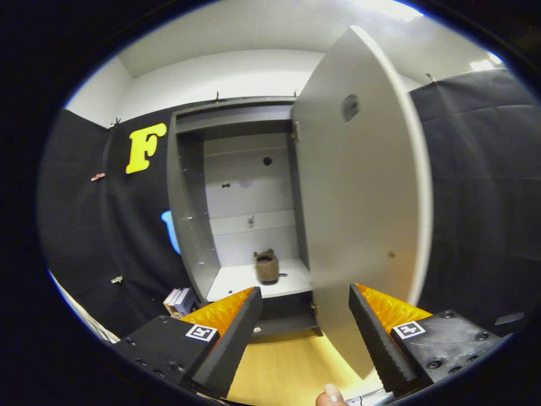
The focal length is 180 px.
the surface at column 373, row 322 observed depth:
7 centimeters.
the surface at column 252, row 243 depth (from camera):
74 centimeters.
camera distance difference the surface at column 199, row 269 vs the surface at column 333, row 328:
14 centimeters.
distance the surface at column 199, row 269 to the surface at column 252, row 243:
28 centimeters.
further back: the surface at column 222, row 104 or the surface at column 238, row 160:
The surface at column 238, row 160.
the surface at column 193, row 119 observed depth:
45 centimeters.
